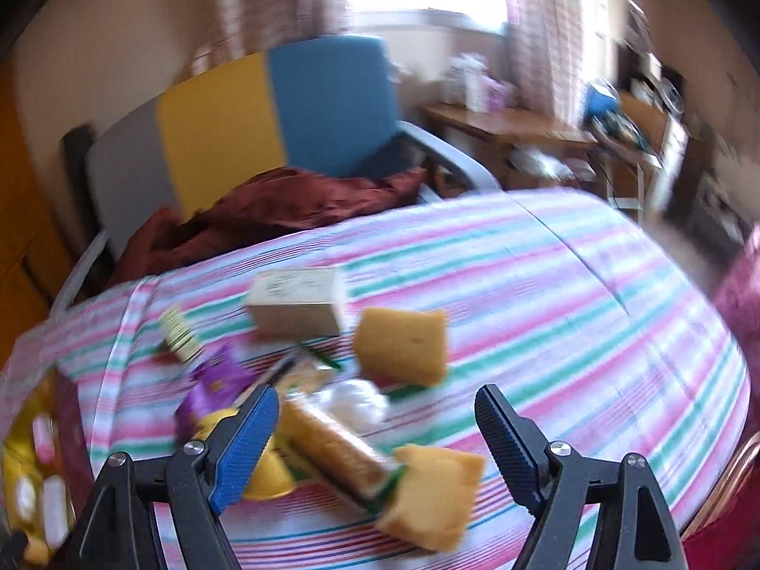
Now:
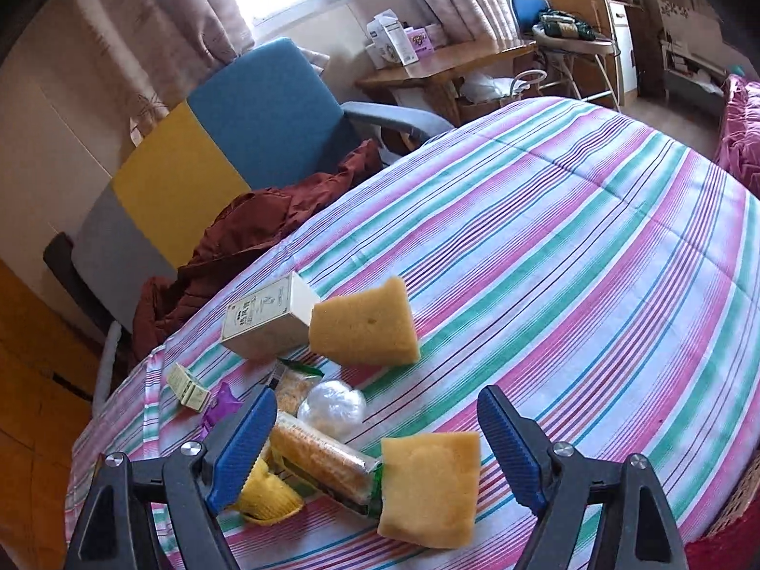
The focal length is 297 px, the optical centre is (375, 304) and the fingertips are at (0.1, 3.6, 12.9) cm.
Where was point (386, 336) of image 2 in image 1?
[424, 358]
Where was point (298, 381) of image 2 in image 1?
[316, 369]
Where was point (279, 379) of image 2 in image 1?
[298, 363]
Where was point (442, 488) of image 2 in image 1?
[448, 497]
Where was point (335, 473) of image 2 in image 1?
[350, 465]
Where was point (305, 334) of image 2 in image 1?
[330, 327]
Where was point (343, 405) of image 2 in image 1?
[369, 405]
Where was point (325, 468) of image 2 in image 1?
[340, 459]
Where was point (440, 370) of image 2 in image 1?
[452, 399]
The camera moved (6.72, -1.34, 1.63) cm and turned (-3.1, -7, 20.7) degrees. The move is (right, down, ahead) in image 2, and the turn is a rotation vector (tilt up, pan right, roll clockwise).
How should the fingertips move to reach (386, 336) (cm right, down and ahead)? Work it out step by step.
In image 1: (424, 358)
Lens distortion: small
With the camera's turn undone = (424, 358) rotated by (3.1, 7, -20.7) degrees = (475, 315)
Shift in x = 475 - 386 = 89 px
Pixels from centre = 475 - 375 = 100 px
Depth = (focal length · move right - pixels from centre · move ahead) / shift = (297 · 6.72 - 100 · 1.63) / 89 = (1995.84 - 163) / 89 = 1832.84 / 89 = 20.6 cm
Right of the camera = (x - centre x) · depth / focal length = (386 - 375) · 20.6 / 297 = 0.8 cm
Down from the camera = (y - centre y) · depth / focal length = (336 - 304) · 20.6 / 297 = 2.2 cm
From the fingertips = (right, down, depth) - fingertips = (0.8, 2.2, 20.6) - (0.1, 3.6, 12.9) = (0.7, -1.4, 7.7) cm
Would closing now pinch that exact spot? no
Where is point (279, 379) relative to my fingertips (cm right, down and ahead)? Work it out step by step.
In image 1: (298, 363)
Lens distortion: small
With the camera's turn undone = (298, 363) rotated by (3.1, 7, -20.7) degrees = (358, 362)
Shift in x = 358 - 279 = 79 px
Pixels from centre = 358 - 375 = -17 px
Depth = (focal length · move right - pixels from centre · move ahead) / shift = (297 · 6.72 - (-17) · 1.63) / 79 = (1995.84 - (-27.71)) / 79 = 2023.55 / 79 = 25.6 cm
Right of the camera ≈ -8.9 cm
Down from the camera ≈ 6.9 cm
From the fingertips = (right, down, depth) - fingertips = (-8.9, 6.9, 25.6) - (0.1, 3.6, 12.9) = (-9.0, 3.3, 12.7) cm
Would closing now pinch that exact spot? no
